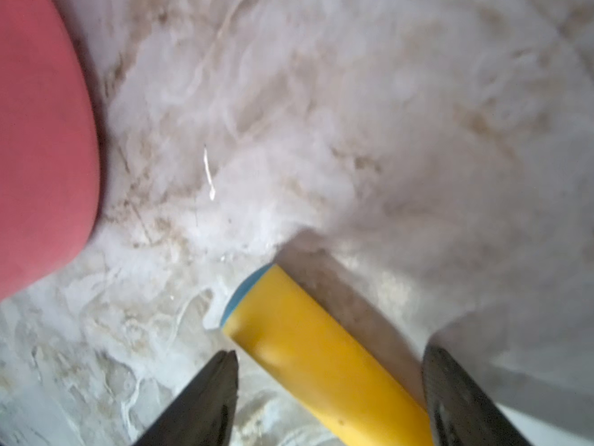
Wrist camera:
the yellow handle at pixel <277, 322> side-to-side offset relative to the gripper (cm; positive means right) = -2
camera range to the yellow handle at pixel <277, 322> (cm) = 9
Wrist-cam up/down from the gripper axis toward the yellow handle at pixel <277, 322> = up
